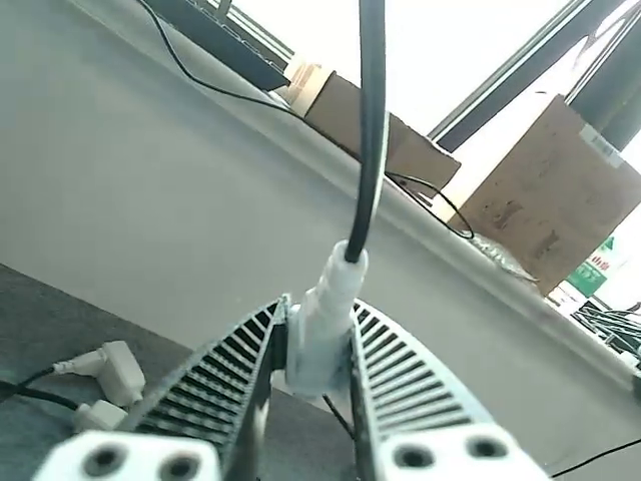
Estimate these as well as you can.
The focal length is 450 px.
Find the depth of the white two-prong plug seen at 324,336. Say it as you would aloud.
twelve centimetres
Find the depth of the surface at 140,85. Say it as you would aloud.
thirty-seven centimetres
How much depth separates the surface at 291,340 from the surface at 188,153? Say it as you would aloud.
twenty-eight centimetres
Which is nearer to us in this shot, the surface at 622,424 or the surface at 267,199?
the surface at 267,199
